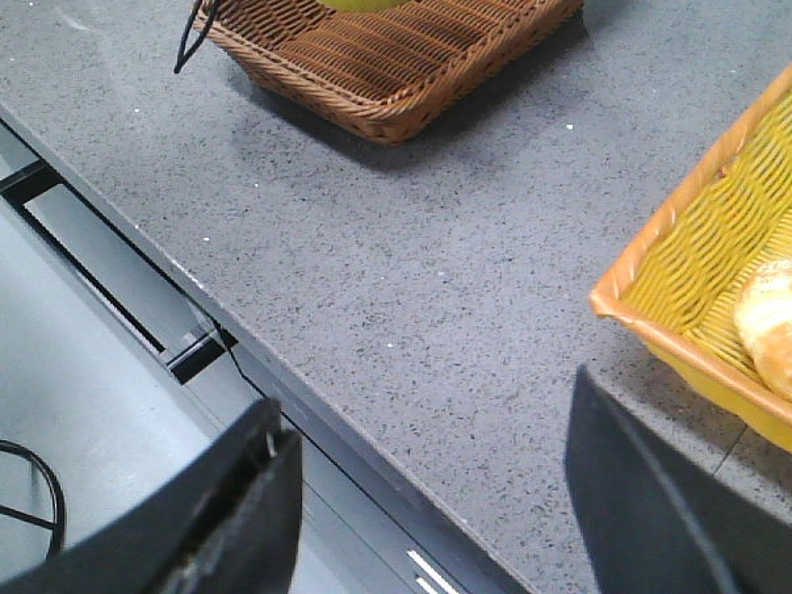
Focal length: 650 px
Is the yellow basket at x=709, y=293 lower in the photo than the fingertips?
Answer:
no
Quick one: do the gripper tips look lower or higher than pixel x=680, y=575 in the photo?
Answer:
higher
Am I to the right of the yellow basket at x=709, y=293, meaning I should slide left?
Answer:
no
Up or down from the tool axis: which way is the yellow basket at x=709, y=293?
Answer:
down
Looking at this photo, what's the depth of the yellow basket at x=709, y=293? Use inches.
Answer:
14.7 in
